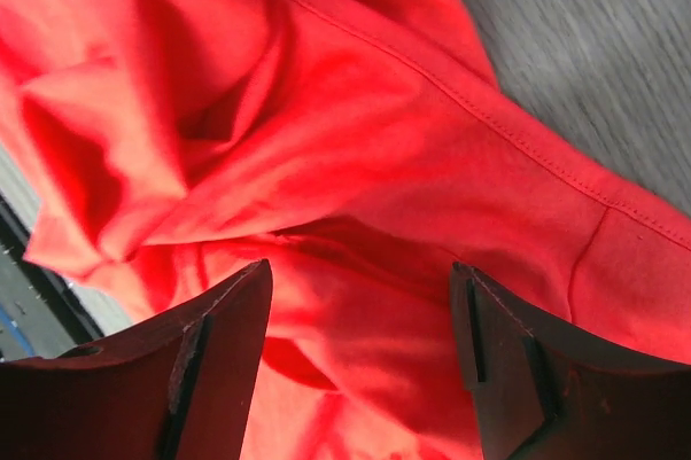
### Lateral offset direction of the red fabric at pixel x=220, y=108 relative to the TCP: left or right?
Left.

